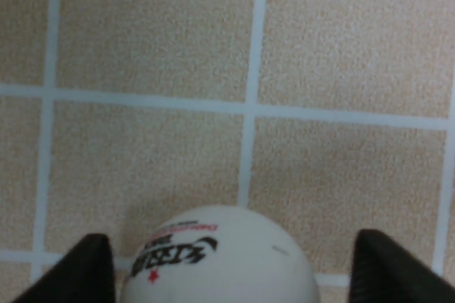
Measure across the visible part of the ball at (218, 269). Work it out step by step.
Actual size ≈ 3.3 cm
Endpoints: (130, 269), (311, 269)
Size in pixels = 311 − 130 = 181 px
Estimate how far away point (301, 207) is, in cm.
12.2
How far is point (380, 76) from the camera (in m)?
0.120
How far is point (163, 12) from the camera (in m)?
0.118
